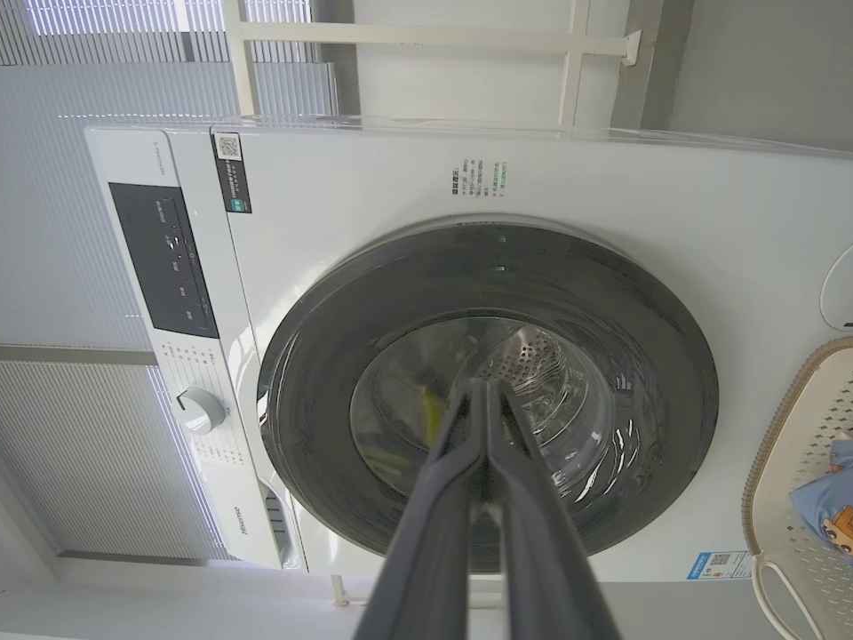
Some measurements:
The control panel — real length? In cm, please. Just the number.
14.6
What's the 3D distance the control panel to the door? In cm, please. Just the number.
17.1
